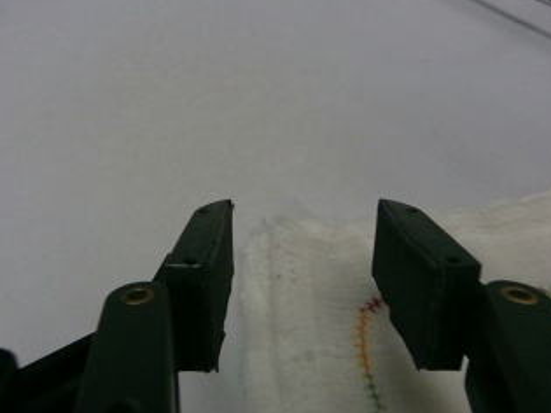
Judging by depth only, is pixel (123, 62) nearer to the viewer than the folded white towel located at (313, 301)?
No.
Where along the depth axis is pixel (114, 315), counting from the camera?
Depth: 6.2 centimeters.
Which has the larger depth value, pixel (270, 42) or pixel (539, 179)?
Pixel (270, 42) sits farther back.
